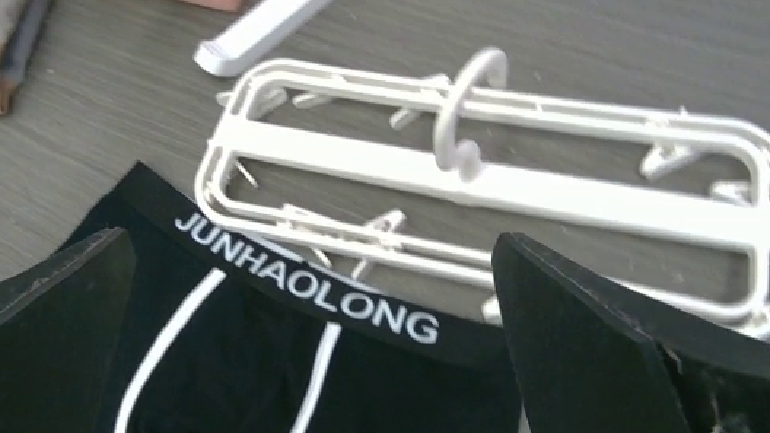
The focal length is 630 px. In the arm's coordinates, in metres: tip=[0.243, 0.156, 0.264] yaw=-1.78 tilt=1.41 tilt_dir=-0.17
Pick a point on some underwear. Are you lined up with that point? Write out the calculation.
Underwear: at (308, 394)
Going straight down, the gripper lands at: (404, 415)
Error right in the picture ~ -0.056 m
Error up in the picture ~ 0.013 m
Picture right, in the arm's axes = (cos(yaw), sin(yaw)) = (cos(-1.78), sin(-1.78)) = (-0.208, -0.978)
Picture up, in the arm's axes = (-sin(yaw), cos(yaw)) = (0.978, -0.208)
Move = error right * picture right + error up * picture up = -0.056 * (-0.208, -0.978) + 0.013 * (0.978, -0.208) = (0.024, 0.052) m
Target = tip + move = (0.243, 0.156) + (0.024, 0.052) = (0.267, 0.208) m
Distance to move = sqrt(0.024**2 + 0.052**2) = 0.057 m
Lined up (within 0.02 m)? 0.057 >= 0.02, so no
